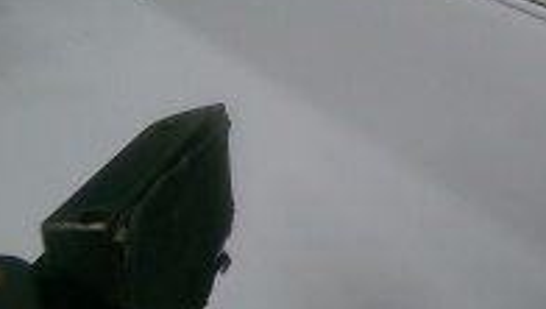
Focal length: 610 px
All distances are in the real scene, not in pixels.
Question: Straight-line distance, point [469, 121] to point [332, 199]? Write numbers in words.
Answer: Two inches

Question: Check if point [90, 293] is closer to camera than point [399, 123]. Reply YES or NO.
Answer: YES

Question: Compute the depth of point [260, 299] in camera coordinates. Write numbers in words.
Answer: Seven inches

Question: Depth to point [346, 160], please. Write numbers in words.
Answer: Eight inches

